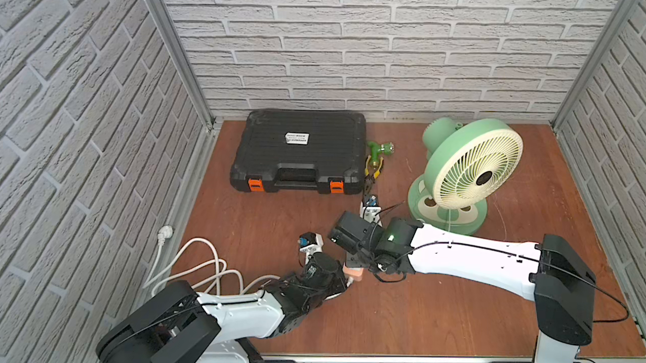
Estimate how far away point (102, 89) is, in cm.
76.1
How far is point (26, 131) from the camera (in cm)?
58.4
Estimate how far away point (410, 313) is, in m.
0.85
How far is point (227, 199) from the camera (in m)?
1.03
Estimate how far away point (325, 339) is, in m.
0.82
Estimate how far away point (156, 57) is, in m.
0.97
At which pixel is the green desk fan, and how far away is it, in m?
(466, 167), 0.769 m
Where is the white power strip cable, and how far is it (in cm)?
(164, 233), 98.7 cm
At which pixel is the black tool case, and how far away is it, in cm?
(307, 150), 105.9 cm
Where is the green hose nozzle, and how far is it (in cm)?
(387, 149), 111.7 cm
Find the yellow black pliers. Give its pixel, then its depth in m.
(370, 177), 1.071 m
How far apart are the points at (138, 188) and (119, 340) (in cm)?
53.7
